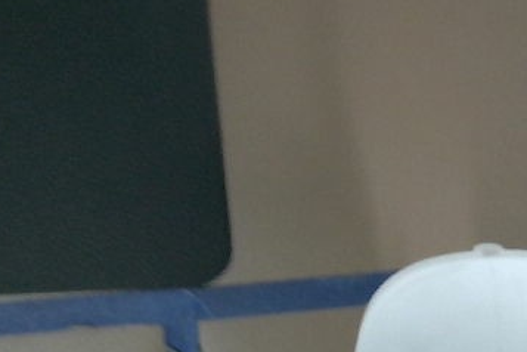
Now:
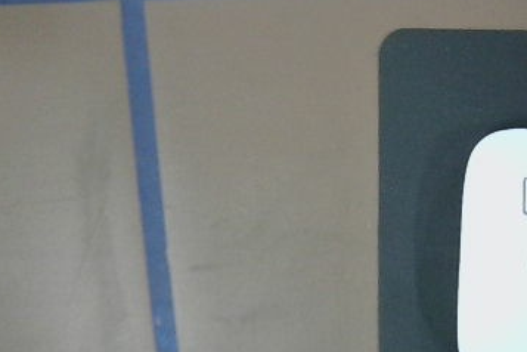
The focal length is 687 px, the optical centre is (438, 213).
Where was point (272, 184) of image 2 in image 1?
out of view
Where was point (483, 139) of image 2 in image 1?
out of view
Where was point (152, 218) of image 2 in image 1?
out of view
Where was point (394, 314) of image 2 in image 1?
out of view
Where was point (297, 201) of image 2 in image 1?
out of view
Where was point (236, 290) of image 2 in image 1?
out of view
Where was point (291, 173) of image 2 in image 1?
out of view
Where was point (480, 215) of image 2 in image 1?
out of view
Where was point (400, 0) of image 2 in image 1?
out of view
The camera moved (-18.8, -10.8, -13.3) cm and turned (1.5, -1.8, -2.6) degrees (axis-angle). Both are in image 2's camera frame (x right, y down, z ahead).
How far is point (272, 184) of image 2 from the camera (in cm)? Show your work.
Match in image 1: out of view, so can't triangulate
Depth by eye ≈ 29.7 cm
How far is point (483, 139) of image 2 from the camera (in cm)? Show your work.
Match in image 1: out of view, so can't triangulate
Depth by eye ≈ 28.4 cm
